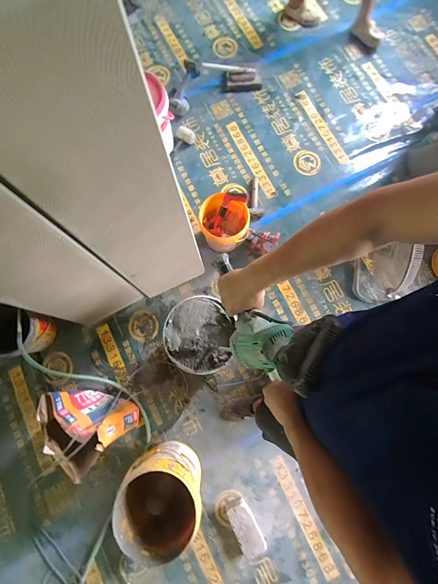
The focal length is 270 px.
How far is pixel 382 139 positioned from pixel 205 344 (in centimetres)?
164.7

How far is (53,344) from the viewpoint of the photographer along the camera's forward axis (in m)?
1.389

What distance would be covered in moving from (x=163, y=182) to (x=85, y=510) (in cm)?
152.3

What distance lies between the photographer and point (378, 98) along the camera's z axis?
1657 mm

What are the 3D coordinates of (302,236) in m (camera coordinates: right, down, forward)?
(0.134, -0.089, 0.428)

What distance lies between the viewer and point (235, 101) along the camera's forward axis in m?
1.597

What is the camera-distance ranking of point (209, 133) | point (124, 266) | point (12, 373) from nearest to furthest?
point (124, 266) < point (12, 373) < point (209, 133)

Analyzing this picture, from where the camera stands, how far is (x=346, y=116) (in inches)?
63.85

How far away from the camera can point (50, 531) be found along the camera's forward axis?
1.247 metres

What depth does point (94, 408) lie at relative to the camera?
3.933 feet

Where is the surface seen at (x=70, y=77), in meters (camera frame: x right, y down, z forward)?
(-0.250, -0.360, 0.446)

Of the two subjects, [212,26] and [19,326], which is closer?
[19,326]

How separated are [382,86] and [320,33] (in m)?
0.507

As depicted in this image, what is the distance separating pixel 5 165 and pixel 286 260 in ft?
1.876

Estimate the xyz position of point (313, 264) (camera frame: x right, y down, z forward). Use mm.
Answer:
(156, -45, 440)

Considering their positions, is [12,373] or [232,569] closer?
[232,569]

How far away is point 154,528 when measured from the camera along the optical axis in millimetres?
1047

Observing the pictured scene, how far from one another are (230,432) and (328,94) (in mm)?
2028

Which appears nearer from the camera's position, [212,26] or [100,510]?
[100,510]

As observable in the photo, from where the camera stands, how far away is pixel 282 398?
525mm

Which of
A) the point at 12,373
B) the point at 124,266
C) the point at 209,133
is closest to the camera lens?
the point at 124,266

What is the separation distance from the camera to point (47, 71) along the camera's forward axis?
432 millimetres

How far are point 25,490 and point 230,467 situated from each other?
0.996 meters
